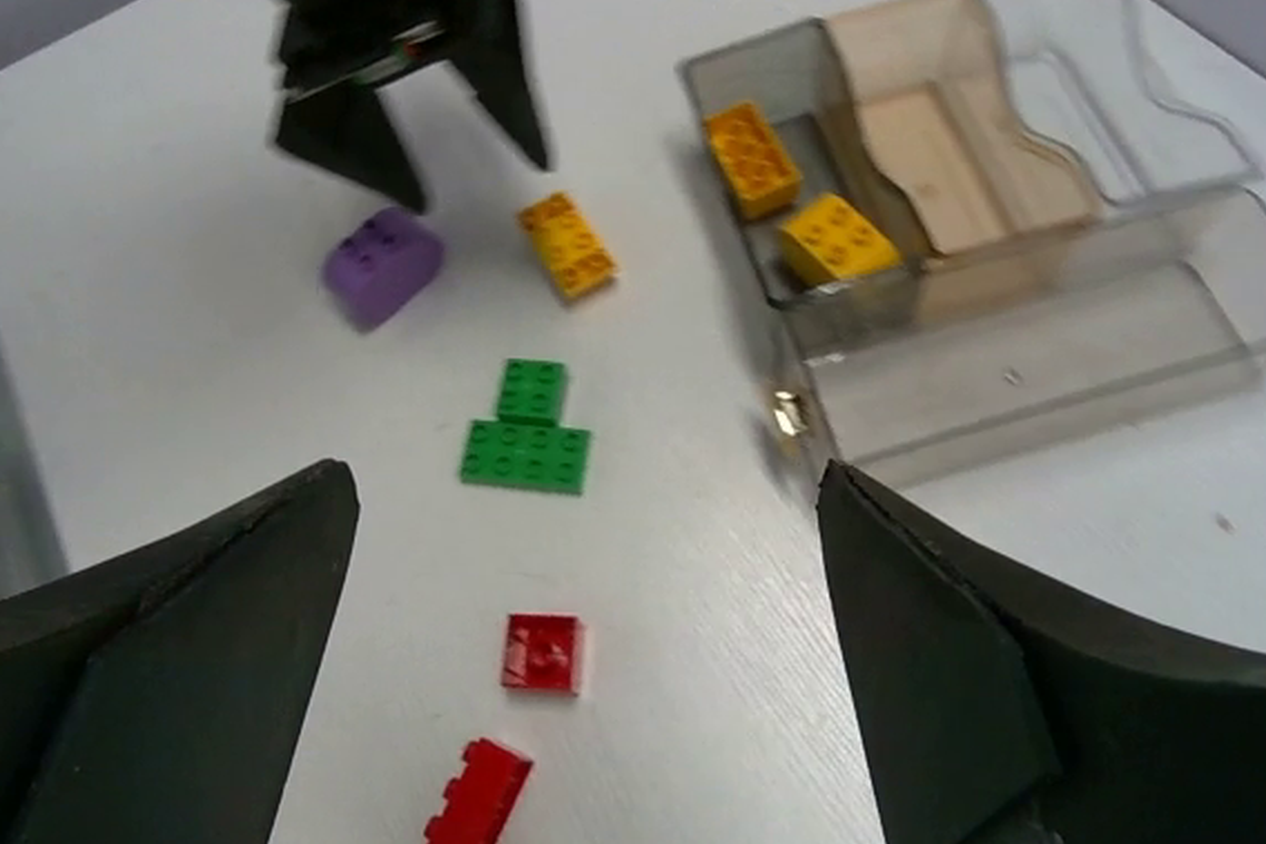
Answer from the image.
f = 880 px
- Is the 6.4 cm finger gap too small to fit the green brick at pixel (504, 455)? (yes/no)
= No.
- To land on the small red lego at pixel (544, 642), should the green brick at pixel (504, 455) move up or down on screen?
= down
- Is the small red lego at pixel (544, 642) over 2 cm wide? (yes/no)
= Yes.
